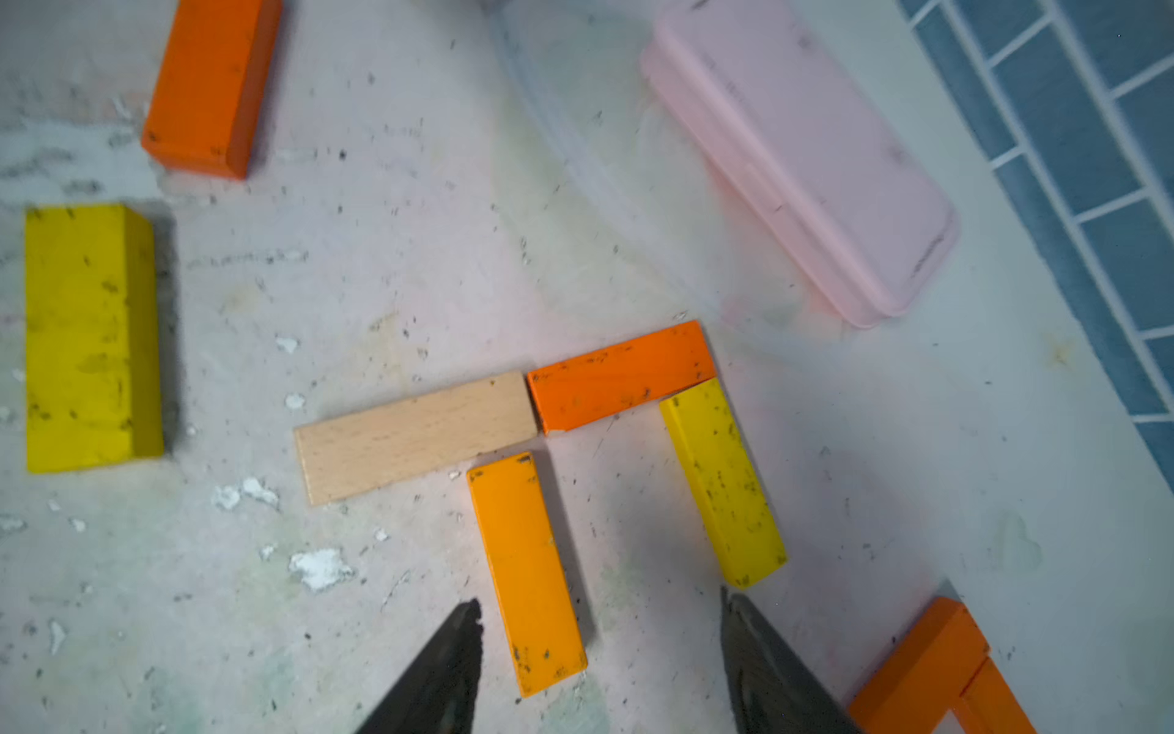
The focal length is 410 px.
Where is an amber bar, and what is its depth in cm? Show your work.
Position in the image: (528, 570)
Opposite edges: (494, 582), (562, 565)
Apparent span = √((562 - 494)² + (582 - 565)²) = 70 px
True span ≈ 2.8 cm
Depth = focal length × true span / apparent span = 410 × 2.8 / 70 = 16.4 cm
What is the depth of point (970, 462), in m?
0.252
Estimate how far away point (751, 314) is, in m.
0.232
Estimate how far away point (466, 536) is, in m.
0.180
